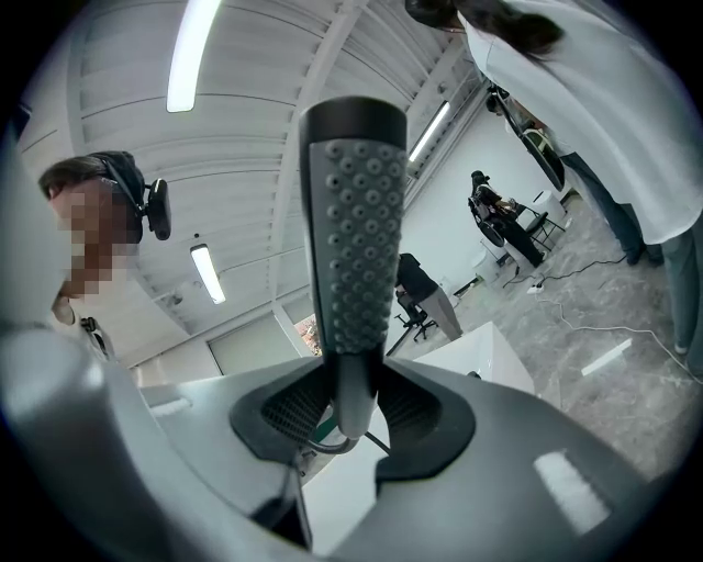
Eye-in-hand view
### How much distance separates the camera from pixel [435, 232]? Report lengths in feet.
approximately 11.4 feet

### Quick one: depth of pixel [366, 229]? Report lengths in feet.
approximately 0.2 feet

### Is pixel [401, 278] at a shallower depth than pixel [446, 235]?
yes

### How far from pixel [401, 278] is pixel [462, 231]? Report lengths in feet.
approximately 7.3 feet

